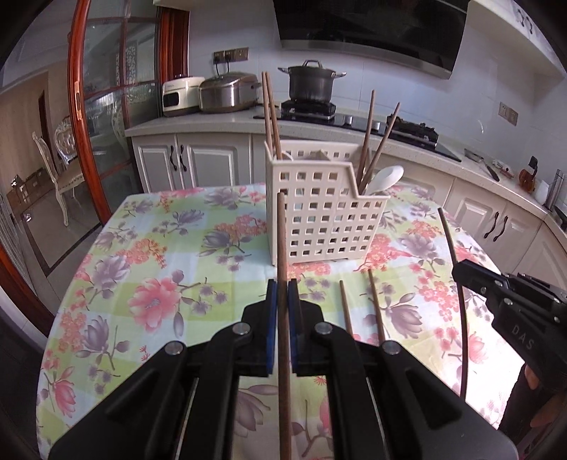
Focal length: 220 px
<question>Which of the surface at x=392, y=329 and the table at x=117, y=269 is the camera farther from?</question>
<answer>The table at x=117, y=269.</answer>
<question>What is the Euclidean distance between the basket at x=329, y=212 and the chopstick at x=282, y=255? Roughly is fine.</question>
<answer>approx 123mm</answer>
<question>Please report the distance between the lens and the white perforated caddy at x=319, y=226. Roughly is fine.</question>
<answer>Its depth is about 259mm.</answer>
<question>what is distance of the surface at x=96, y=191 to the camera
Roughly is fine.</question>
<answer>879mm.</answer>
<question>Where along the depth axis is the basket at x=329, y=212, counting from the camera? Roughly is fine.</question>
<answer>247mm, roughly.</answer>
